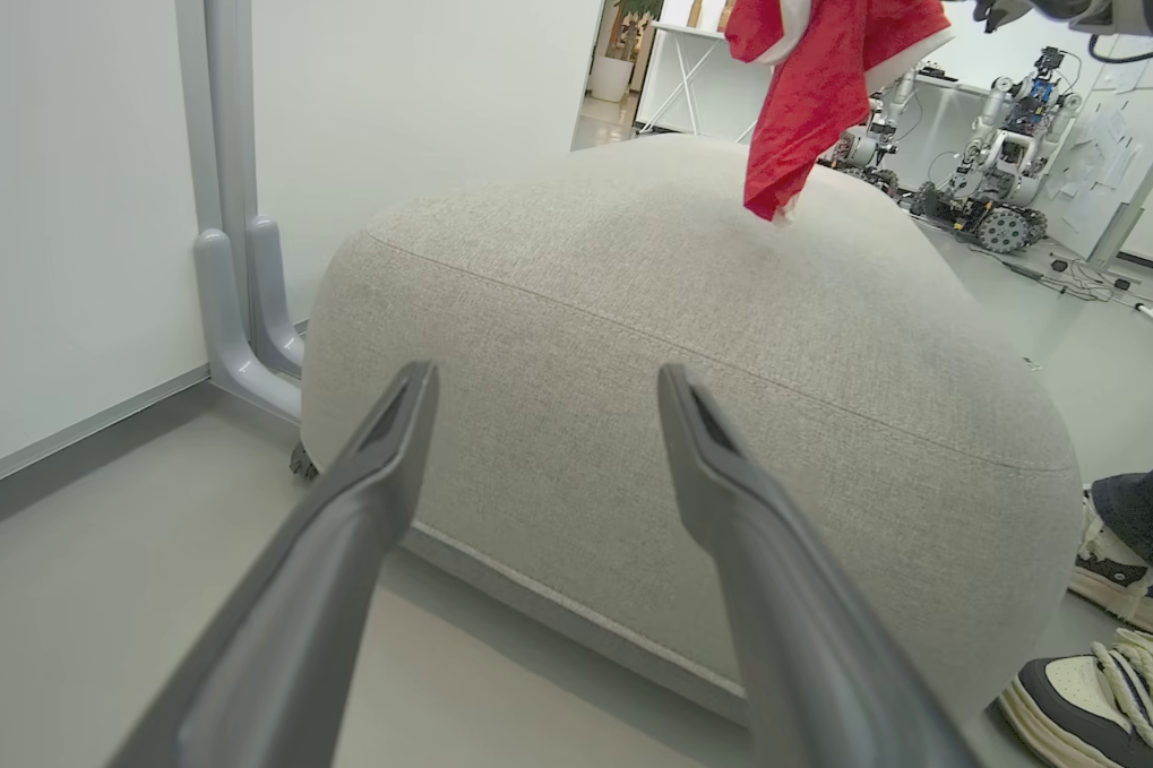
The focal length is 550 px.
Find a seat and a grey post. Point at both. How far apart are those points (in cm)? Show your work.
Seat: at (665, 333), depth ≈ 35.5 cm
Grey post: at (231, 221), depth ≈ 62.9 cm
Offset in the image plane ≈ 46.4 cm
Depth offset = 62.9 - 35.5 = 27.4 cm
Total distance = √(offset in the image plane² + depth offset²) = √(46.4² + 27.4²) = 53.9 cm
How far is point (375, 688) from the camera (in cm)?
46.0
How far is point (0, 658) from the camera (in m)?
0.41
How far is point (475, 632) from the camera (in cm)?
52.3
